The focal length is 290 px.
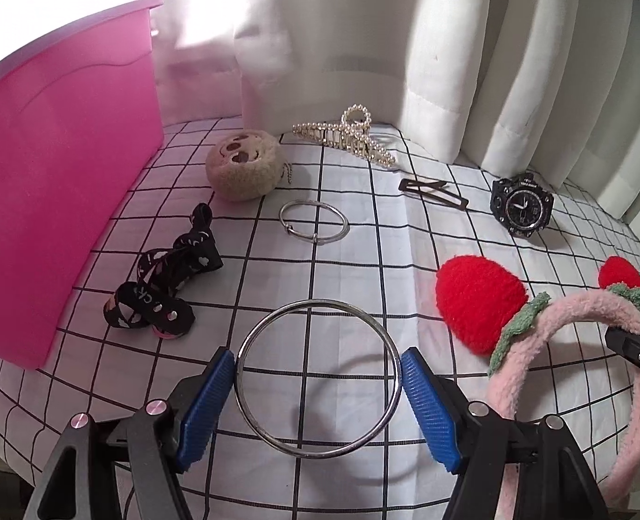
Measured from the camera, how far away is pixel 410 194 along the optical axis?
0.824ft

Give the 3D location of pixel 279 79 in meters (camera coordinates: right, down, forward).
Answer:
(-0.041, -0.187, 0.251)

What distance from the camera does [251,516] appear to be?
10.1cm

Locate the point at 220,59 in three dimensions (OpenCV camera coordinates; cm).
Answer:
(-12.6, -25.9, 28.3)

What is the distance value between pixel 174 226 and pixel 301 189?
115mm

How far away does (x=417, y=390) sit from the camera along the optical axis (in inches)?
3.60

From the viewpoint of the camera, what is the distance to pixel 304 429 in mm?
135

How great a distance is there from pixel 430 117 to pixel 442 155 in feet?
0.154

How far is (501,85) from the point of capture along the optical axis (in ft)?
0.685

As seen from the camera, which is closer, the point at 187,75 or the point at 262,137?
the point at 262,137

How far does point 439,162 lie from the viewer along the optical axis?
29.6 centimetres

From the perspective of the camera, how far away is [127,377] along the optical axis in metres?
0.141

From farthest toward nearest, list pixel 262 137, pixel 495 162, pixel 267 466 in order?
pixel 495 162 → pixel 262 137 → pixel 267 466

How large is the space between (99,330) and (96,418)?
0.065 metres

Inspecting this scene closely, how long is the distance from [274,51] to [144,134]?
16.2 cm

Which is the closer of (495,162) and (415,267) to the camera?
(415,267)

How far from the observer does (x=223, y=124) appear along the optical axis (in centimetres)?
32.7
